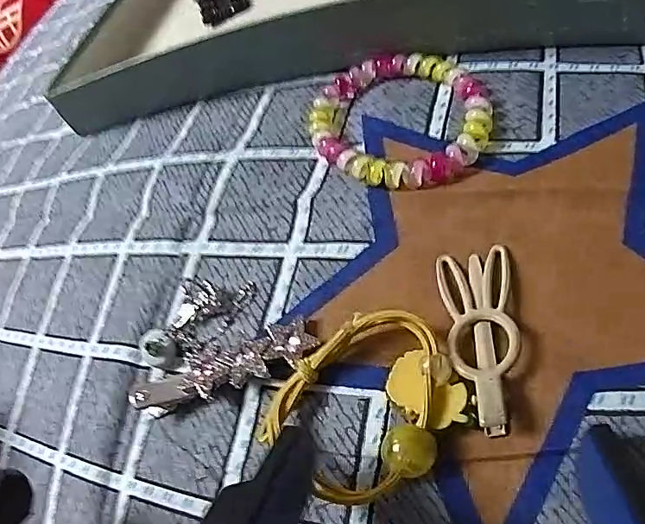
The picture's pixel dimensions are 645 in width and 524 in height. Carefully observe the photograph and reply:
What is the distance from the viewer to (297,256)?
17.5 cm

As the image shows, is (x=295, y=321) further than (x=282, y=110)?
No

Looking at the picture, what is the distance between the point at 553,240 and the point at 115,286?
0.533 ft

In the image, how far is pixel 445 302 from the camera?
0.473 feet

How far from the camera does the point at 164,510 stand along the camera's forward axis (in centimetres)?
14.6

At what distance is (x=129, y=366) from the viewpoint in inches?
7.03

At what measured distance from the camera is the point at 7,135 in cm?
34.3

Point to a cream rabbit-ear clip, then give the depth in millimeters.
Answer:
[478, 318], 136 millimeters

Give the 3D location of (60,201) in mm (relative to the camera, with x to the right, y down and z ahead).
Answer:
(-139, -33, 254)

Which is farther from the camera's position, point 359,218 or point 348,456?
point 359,218

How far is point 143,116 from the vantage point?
26.1 centimetres

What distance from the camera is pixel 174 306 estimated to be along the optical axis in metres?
0.184

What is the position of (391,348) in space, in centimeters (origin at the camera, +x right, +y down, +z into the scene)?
(1.9, 2.4, 14.6)

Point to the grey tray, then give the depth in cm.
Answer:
(370,34), 19.8 cm

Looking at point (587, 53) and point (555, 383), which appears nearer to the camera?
point (555, 383)

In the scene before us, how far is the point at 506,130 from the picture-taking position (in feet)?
0.561

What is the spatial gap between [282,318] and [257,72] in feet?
0.389

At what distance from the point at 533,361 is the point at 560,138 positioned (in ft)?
0.261

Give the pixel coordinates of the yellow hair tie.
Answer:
(370,396)

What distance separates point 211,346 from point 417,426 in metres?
0.075
